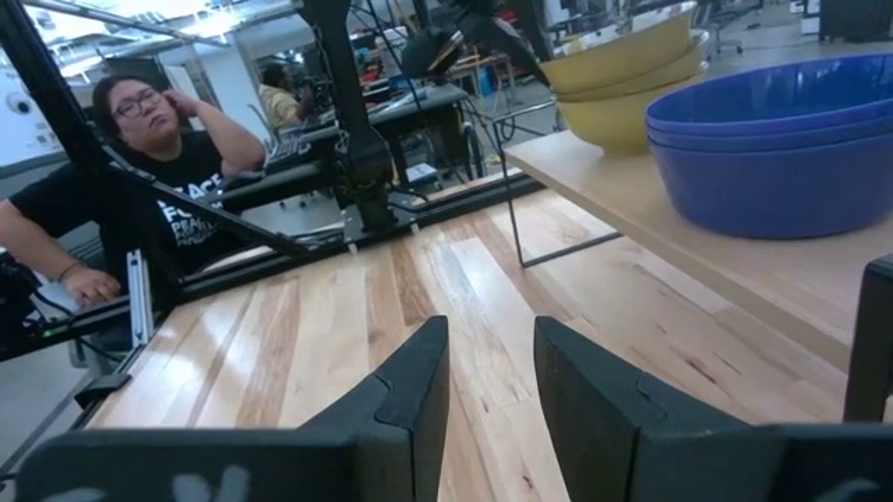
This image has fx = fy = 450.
Estimate depth: the top blue bowl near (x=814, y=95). (in inches) Number only.
=> 9.6
L/R offset to the top blue bowl from the tips, in inches?
=> 7.4 right
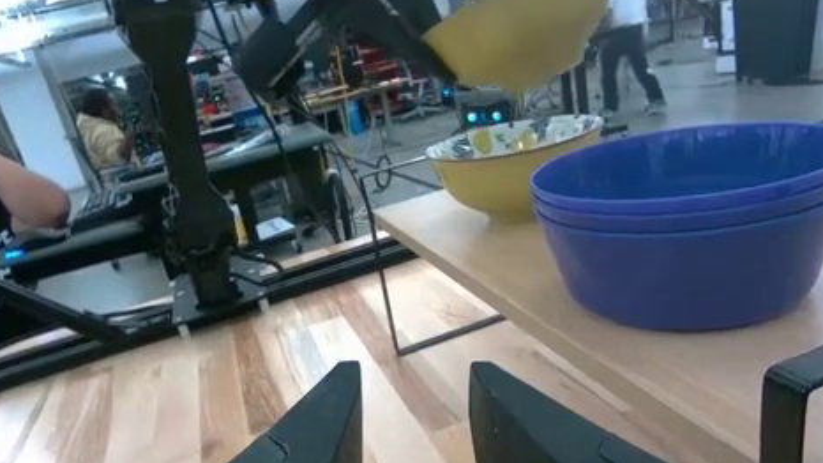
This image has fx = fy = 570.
Estimate depth: the top blue bowl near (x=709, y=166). (in inches) Number only.
=> 10.8
L/R offset to the top blue bowl from the tips, in inches?
=> 6.2 right
